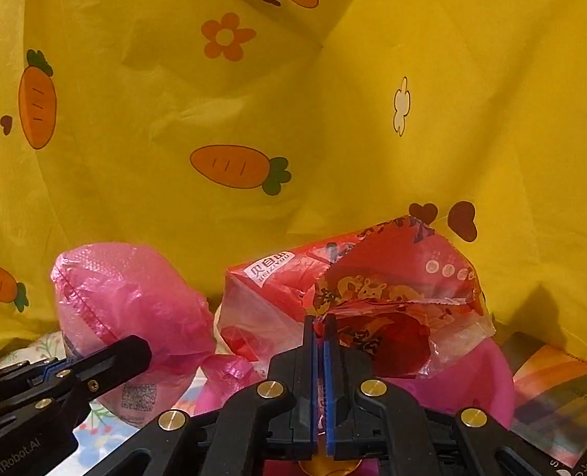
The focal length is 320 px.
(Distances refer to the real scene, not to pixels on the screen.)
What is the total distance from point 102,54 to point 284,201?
443 mm

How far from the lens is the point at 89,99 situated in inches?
16.39

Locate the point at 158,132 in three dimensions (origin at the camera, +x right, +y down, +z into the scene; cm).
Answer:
(-23.4, -18.2, 49.5)

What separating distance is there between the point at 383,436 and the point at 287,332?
0.081 meters

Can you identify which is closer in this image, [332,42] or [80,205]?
[80,205]

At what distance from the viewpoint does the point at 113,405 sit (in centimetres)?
12.3

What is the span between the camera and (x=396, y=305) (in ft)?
0.445

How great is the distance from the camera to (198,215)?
54.2cm

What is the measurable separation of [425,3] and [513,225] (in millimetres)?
258

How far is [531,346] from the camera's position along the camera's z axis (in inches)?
10.32

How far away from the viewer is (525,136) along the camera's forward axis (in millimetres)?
227

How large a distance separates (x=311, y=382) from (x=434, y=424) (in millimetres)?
36

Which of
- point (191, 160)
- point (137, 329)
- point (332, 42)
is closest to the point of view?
point (137, 329)

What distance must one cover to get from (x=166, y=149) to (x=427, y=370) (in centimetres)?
51.6

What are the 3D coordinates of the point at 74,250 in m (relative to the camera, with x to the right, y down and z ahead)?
(-0.106, 0.005, 0.129)

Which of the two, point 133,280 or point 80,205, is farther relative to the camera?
point 80,205

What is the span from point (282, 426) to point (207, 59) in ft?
1.714

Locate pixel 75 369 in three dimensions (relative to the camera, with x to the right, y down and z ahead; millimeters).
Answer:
(-93, 53, 103)

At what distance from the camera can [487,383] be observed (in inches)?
7.11

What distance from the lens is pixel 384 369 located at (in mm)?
135

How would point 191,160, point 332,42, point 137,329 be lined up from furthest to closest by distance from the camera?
point 191,160
point 332,42
point 137,329

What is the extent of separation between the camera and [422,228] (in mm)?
150
